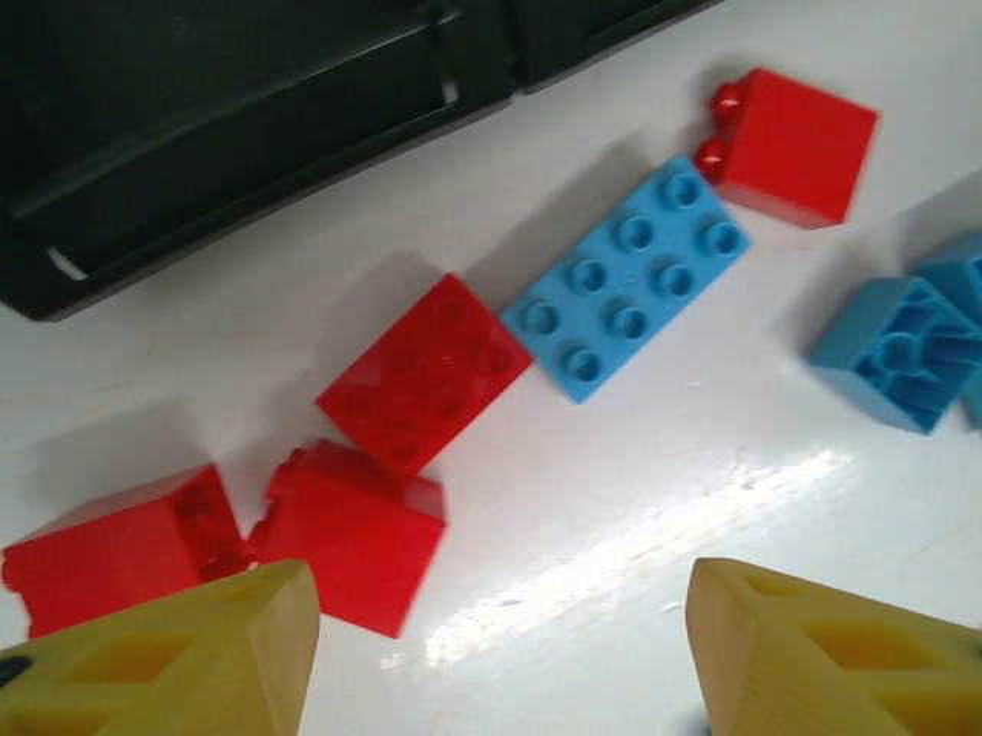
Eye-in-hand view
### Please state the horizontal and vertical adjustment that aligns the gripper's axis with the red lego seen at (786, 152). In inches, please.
The sideways and vertical offset from the gripper's axis to the red lego seen at (786, 152) is 3.0 in right and 2.1 in up.

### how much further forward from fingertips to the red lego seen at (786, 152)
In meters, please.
Around 0.101 m to go.

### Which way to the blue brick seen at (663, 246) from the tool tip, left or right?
Right.

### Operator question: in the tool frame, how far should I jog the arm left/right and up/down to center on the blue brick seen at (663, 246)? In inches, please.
It's 1.7 in right and 1.3 in up in the gripper's frame.

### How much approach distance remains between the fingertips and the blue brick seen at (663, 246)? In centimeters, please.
Looks like 8.5 cm.

